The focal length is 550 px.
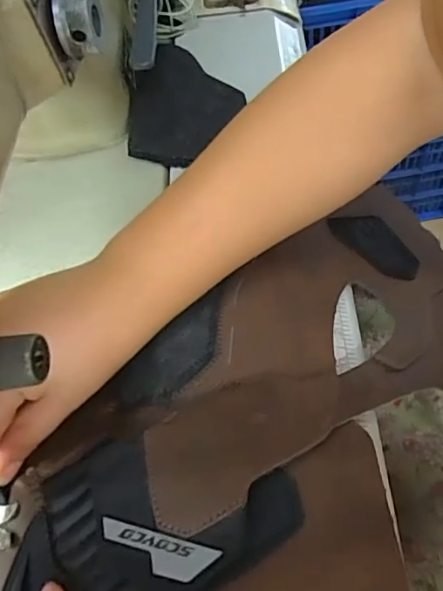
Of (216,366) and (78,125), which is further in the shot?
(78,125)

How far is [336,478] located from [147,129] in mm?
277

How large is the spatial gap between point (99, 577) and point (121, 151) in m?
0.28

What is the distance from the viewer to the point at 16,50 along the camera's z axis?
10.60 inches

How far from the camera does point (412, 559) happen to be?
436 mm

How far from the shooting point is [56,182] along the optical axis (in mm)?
422

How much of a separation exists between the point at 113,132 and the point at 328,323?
223 millimetres

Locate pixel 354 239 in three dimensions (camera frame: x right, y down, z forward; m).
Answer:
(0.099, -0.043, 0.397)

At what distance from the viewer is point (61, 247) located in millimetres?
397

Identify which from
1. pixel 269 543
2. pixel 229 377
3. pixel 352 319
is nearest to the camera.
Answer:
pixel 269 543

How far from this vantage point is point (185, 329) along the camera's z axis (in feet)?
1.09

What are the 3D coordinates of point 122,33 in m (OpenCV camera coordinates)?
(-0.080, -0.213, 0.428)

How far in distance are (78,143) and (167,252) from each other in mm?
183

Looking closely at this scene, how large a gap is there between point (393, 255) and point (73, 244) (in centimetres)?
23.7

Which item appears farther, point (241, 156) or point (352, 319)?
point (352, 319)

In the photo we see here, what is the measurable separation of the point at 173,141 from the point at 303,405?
218 mm

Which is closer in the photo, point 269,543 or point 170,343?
point 269,543

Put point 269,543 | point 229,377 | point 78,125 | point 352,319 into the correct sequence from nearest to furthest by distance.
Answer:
1. point 269,543
2. point 229,377
3. point 352,319
4. point 78,125

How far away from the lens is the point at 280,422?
302 mm

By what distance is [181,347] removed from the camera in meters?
0.33

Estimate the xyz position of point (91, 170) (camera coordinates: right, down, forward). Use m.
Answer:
(-0.099, -0.098, 0.424)

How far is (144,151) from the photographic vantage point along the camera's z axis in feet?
1.35

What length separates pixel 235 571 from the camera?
268 millimetres
